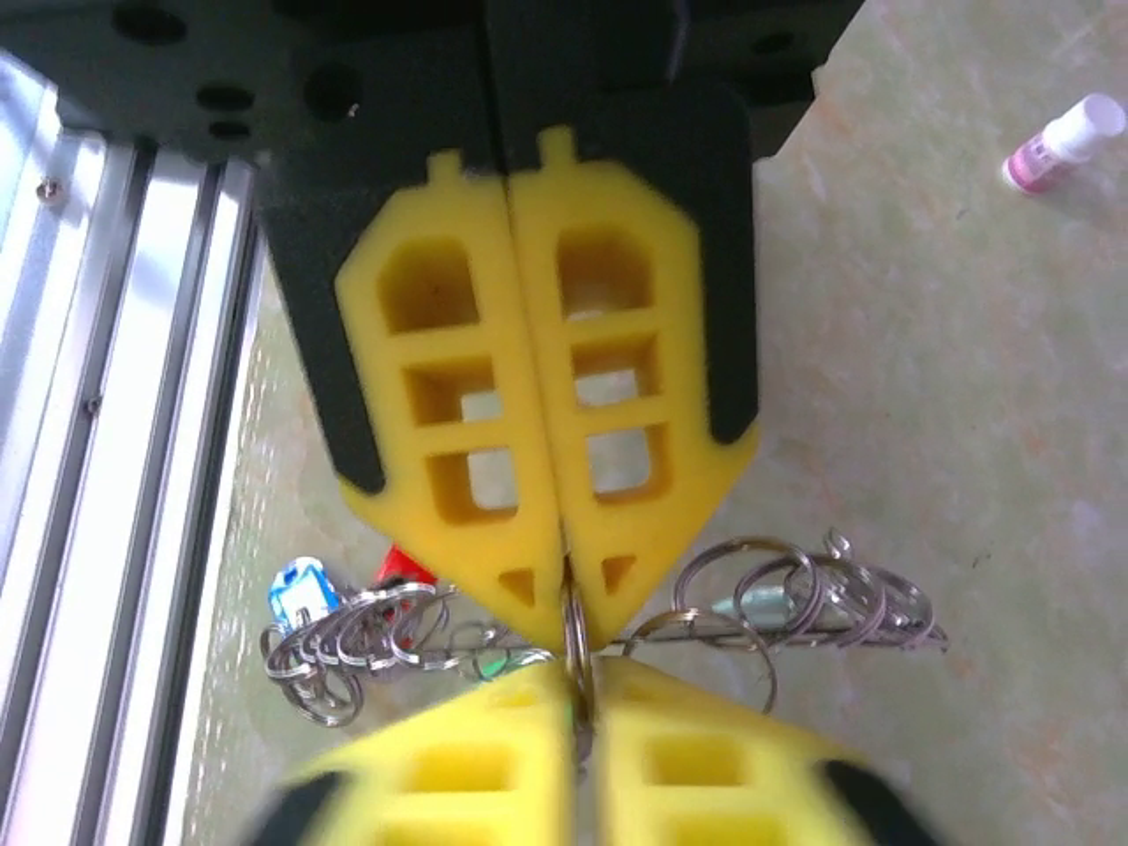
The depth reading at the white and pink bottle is 35.4 cm.
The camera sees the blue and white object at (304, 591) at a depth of 26.2 cm.
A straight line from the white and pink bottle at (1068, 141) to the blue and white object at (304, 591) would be 42.9 cm long.
